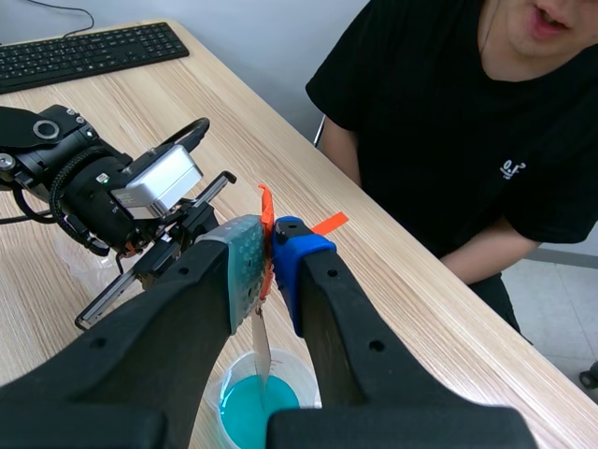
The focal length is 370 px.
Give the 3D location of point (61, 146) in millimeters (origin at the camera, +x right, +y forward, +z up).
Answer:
(-180, 266, 56)

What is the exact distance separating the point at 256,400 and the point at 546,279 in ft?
4.93

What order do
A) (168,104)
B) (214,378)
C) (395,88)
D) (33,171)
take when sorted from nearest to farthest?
(33,171)
(214,378)
(395,88)
(168,104)

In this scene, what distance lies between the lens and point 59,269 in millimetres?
441

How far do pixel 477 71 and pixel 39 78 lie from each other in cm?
70.7

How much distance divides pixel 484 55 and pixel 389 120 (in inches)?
6.87

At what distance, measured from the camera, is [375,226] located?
0.57 metres

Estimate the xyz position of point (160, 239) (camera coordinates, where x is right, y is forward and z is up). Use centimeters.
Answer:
(-10.7, 27.1, -1.3)

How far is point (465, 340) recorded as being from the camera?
476mm

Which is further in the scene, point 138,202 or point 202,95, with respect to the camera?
point 202,95

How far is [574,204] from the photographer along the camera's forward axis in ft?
1.80

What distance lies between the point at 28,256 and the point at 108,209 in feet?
0.90

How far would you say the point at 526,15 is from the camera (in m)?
0.39

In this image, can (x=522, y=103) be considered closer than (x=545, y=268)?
Yes

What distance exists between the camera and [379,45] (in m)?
0.56

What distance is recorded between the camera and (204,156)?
59.5cm

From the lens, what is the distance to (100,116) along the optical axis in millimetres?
609
